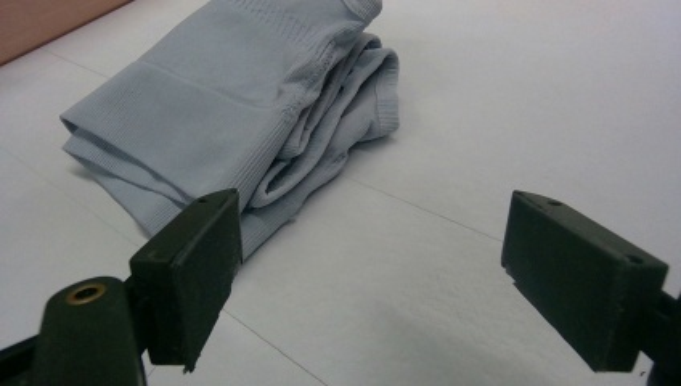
pixel (37, 279) distance from viewpoint = 18 centimetres
farther item, pixel (238, 279) vs pixel (118, 153) = Pixel (118, 153)
lens-to-pixel (657, 169) distance = 18 centimetres
